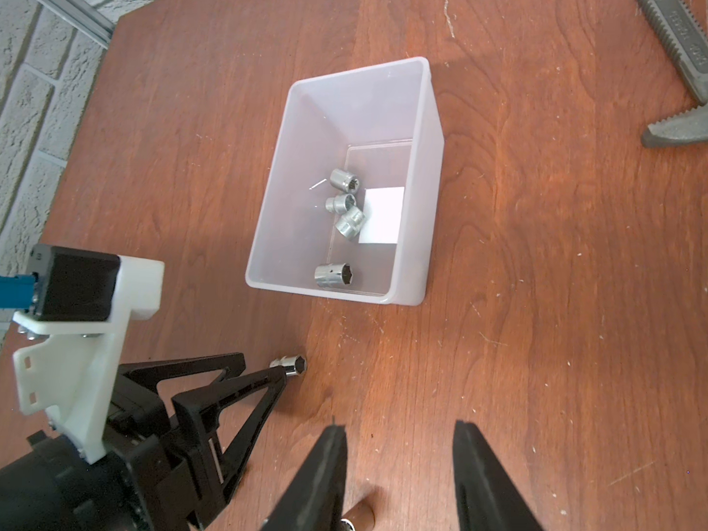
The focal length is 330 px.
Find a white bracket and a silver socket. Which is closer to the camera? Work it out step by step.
White bracket: at (66, 370), depth: about 15.3 cm
Silver socket: at (332, 274), depth: about 25.2 cm
Depths: 15.3 < 25.2
Answer: white bracket
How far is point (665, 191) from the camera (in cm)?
19.9
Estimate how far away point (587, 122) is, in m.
0.227
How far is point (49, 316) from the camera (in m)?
0.138
